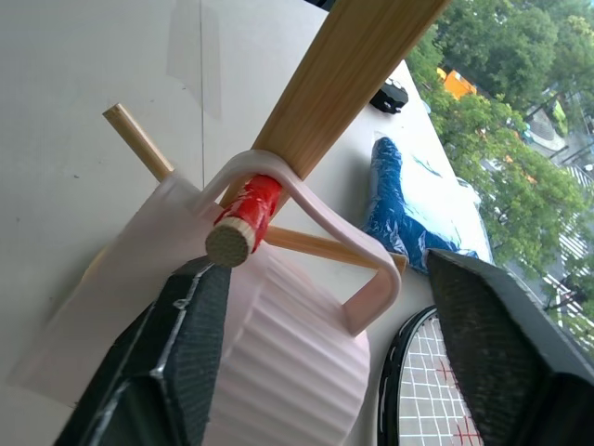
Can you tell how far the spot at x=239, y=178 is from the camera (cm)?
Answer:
12.0 cm
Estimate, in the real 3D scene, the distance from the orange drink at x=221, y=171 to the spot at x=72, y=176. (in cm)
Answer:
I'd need a view that shows the orange drink, and this one doesn't.
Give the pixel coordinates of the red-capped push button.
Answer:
I don't see a red-capped push button.
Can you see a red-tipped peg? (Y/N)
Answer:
Y
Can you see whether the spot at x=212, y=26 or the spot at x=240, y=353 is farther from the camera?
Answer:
the spot at x=212, y=26
